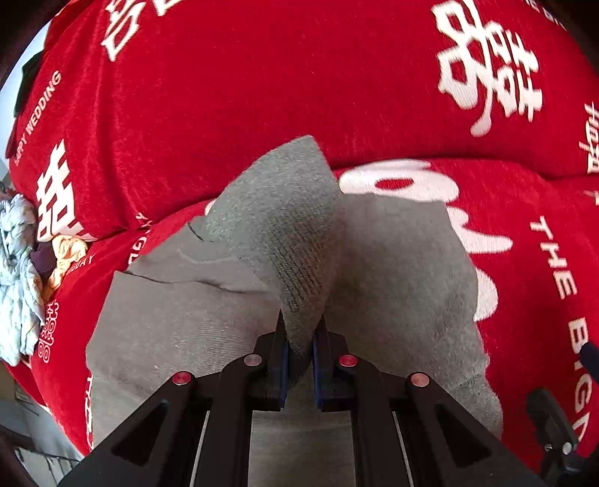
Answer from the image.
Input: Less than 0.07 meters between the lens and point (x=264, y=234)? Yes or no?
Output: No
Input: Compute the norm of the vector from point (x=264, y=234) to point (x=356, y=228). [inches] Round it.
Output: 5 inches
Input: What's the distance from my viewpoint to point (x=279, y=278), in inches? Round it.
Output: 4 inches
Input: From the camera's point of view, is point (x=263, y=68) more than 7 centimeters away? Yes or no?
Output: Yes
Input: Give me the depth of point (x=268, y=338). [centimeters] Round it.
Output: 9 centimeters
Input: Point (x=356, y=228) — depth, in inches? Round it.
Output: 8 inches
